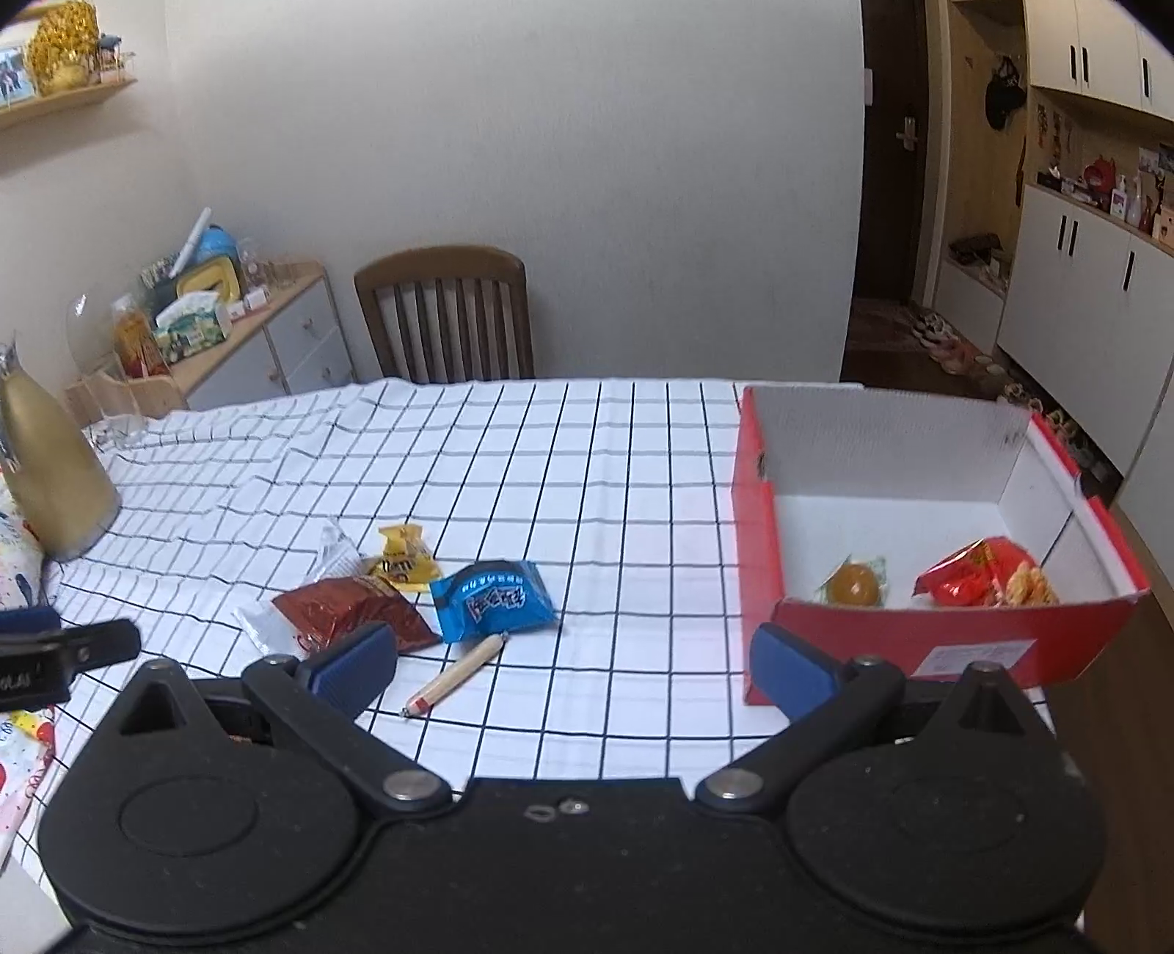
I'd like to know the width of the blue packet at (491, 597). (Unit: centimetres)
about 5.0 cm
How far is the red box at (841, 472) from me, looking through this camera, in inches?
about 16.6 in
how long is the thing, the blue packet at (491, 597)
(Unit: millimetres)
about 77 mm
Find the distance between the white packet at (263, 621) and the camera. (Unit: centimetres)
about 35.2 cm
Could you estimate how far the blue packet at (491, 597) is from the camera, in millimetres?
about 353 mm
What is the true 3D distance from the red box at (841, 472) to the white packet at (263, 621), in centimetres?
about 47.4 cm
